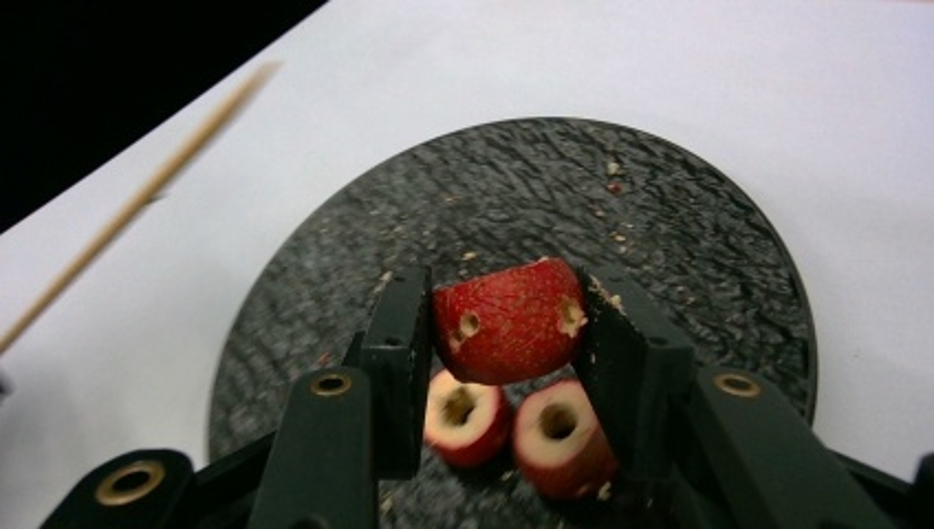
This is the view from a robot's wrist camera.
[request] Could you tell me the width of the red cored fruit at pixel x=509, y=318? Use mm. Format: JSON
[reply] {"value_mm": 20}
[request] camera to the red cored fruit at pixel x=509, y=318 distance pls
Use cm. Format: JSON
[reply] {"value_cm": 8.7}
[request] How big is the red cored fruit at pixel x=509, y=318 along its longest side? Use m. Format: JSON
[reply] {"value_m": 0.029}
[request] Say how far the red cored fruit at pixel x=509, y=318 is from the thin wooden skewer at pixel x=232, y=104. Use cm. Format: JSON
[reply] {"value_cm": 42.5}
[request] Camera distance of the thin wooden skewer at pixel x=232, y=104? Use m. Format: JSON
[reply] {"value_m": 0.421}
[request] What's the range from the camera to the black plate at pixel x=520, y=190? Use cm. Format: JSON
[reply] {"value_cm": 21.1}
